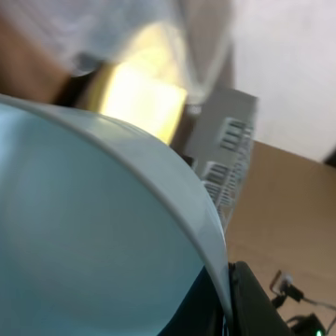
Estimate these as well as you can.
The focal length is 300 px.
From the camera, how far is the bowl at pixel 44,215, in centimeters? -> Somewhere near 12.9 cm.
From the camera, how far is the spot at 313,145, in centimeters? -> Somewhere near 100.0 cm.
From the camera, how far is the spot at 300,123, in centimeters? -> Somewhere near 88.8 cm.
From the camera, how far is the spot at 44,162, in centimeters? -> Somewhere near 12.0 cm.
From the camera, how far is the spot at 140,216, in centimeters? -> Somewhere near 12.3 cm.
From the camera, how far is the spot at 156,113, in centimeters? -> Somewhere near 39.6 cm.
